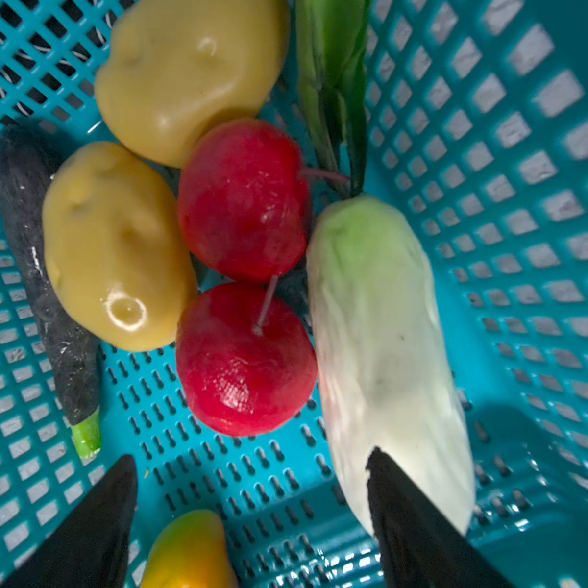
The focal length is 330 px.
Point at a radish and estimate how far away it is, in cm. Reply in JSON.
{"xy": [380, 331], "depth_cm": 11.2}
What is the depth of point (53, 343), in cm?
17.5
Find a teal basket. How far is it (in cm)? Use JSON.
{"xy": [563, 204], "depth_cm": 7.9}
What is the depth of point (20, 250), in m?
0.17
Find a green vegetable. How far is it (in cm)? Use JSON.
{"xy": [329, 66], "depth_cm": 10.5}
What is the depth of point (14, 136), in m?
0.16
